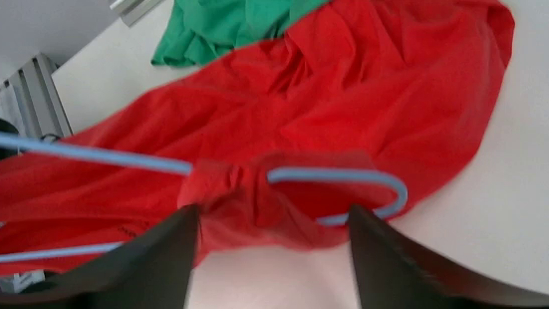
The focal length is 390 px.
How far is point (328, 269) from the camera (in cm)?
32.0
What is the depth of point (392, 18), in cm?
34.6
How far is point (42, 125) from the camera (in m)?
0.54
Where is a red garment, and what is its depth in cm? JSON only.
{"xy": [383, 81], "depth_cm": 32.1}
